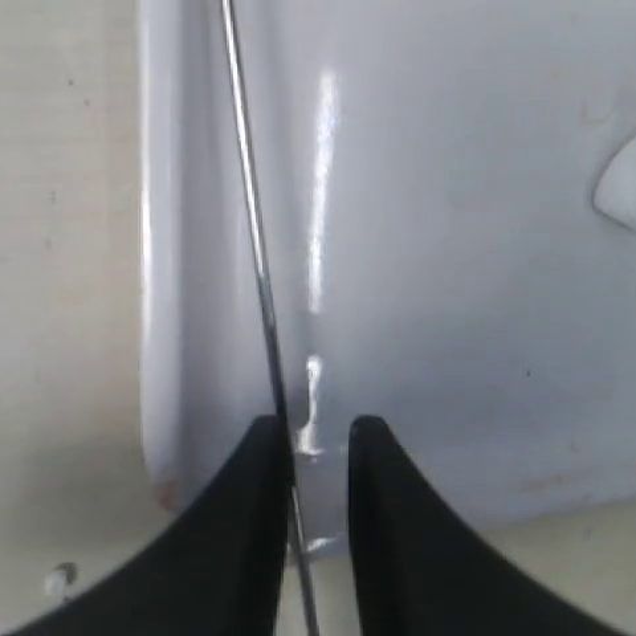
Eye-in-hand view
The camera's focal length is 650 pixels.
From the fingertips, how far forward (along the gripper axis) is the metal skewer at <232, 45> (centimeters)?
2.3 cm
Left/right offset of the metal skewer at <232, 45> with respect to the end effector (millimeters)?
Left: 16 mm
